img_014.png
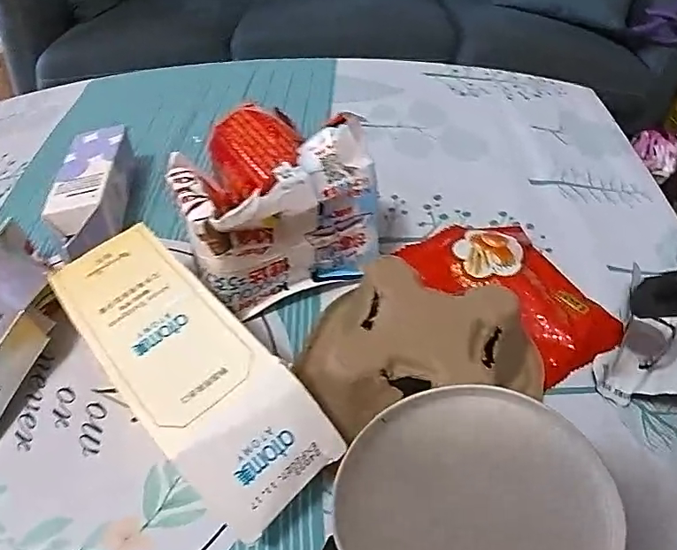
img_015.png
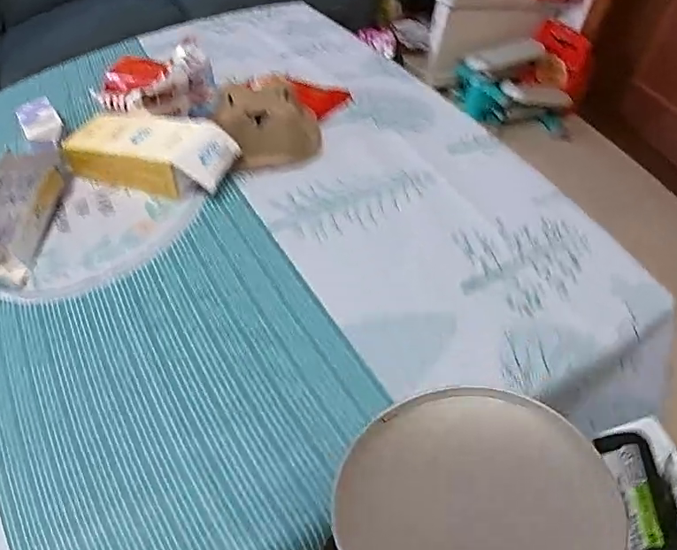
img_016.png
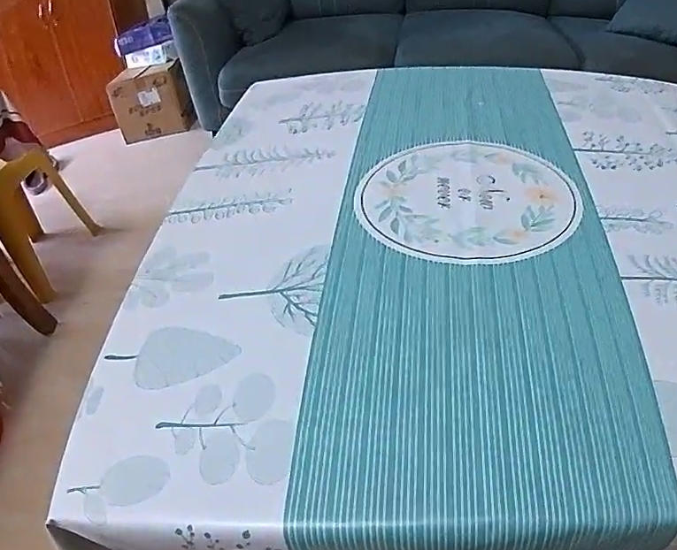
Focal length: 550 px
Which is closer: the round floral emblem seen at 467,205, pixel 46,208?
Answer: The closer one is the round floral emblem seen at 467,205.
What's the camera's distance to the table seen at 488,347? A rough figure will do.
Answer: The depth is 347 mm.
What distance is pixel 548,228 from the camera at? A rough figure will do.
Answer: It's 432 mm away.
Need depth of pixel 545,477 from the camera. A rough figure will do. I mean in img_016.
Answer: Approximately 269 mm.
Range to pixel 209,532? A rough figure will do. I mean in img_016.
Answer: That's 285 mm.
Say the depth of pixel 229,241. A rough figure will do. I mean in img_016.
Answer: Looks like 482 mm.
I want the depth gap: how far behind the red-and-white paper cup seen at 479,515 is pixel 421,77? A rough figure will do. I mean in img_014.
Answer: My estimate is 358 mm.
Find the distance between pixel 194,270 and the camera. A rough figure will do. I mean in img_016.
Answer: Pixel 194,270 sits about 462 mm away.
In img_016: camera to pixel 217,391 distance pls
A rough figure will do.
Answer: The camera is 358 mm from pixel 217,391.
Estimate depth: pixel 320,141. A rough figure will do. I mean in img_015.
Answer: Its depth is about 465 mm.
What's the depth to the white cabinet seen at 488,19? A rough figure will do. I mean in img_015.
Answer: It's about 1747 mm away.
